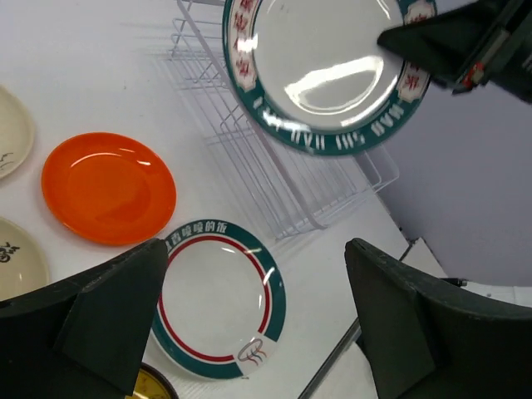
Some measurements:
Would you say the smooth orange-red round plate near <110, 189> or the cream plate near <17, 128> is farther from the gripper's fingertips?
the cream plate

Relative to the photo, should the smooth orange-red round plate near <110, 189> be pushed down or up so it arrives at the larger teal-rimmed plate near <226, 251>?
down

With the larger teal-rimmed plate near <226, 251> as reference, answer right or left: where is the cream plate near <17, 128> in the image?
left

